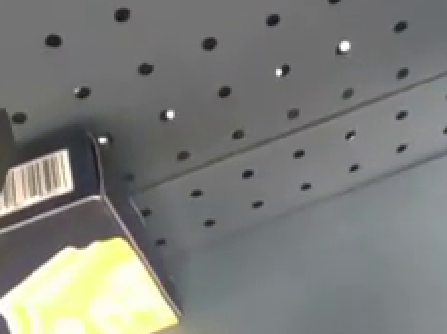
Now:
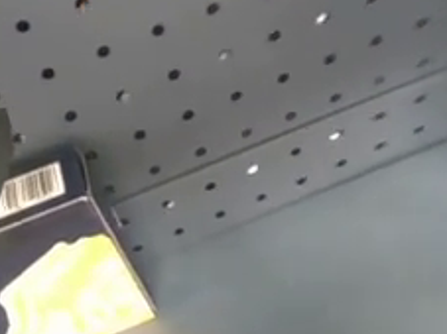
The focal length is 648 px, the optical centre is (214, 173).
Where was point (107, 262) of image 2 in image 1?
[123, 266]
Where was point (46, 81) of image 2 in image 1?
[51, 50]
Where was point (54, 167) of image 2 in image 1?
[61, 156]
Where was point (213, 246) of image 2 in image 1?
[248, 240]
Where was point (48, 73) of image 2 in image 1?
[53, 41]
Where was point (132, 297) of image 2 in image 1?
[153, 302]
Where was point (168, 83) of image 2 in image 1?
[201, 55]
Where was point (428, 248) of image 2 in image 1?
out of view
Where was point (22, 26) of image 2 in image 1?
out of view
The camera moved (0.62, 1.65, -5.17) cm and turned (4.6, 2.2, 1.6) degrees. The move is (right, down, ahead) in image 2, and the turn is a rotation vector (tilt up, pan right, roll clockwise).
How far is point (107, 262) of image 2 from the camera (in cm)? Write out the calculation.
Match in image 1: (123, 266)
Lens distortion: small
Corrected for the turn = (123, 266) rotated by (-4.6, -2.2, -1.6) degrees = (99, 324)
Parallax in y = 324 - 262 = 62 px
Pixels from centre = 324 - 173 = 151 px
Depth = (focal length · move down - pixels from centre · move ahead) / parallax = (648 · 1.65 - 151 · (-5.17)) / 62 = (1069.2 - (-780.67)) / 62 = 1849.87 / 62 = 29.8 cm
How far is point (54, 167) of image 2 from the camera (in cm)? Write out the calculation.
Match in image 1: (61, 156)
Lens distortion: small
Corrected for the turn = (61, 156) rotated by (-4.6, -2.2, -1.6) degrees = (35, 213)
Parallax in y = 213 - 167 = 46 px
Pixels from centre = 213 - 173 = 40 px
Depth = (focal length · move down - pixels from centre · move ahead) / parallax = (648 · 1.65 - 40 · (-5.17)) / 46 = (1069.2 - (-206.8)) / 46 = 1276 / 46 = 27.7 cm
